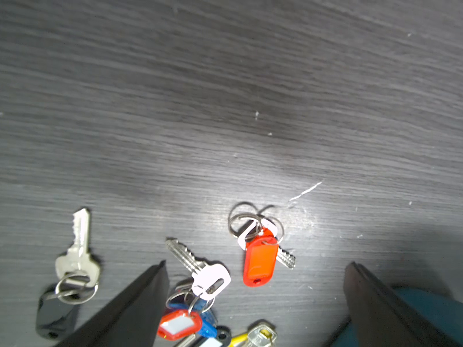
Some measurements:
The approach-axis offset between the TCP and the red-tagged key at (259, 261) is 3 cm.
